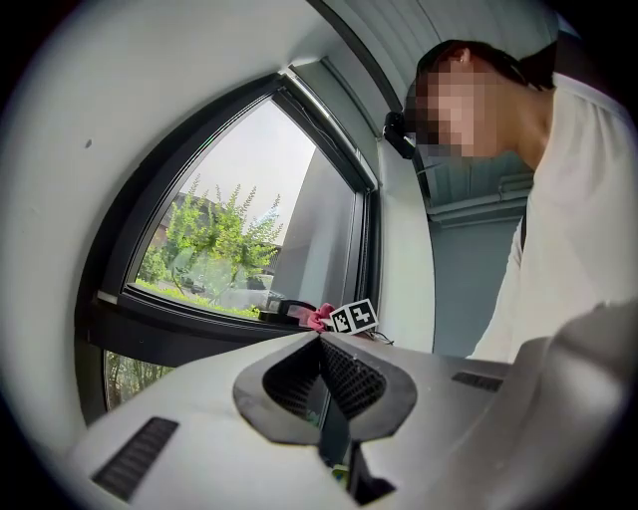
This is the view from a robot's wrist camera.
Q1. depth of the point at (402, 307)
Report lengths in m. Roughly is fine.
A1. About 0.53 m from the camera.

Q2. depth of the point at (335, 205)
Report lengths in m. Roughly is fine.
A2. About 0.70 m from the camera.

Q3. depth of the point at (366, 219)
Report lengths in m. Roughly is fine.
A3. About 0.72 m from the camera.

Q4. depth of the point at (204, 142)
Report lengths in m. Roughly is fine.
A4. About 0.20 m from the camera.

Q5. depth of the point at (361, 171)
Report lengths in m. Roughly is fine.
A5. About 0.70 m from the camera.

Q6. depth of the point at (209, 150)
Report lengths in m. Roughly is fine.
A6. About 0.28 m from the camera.

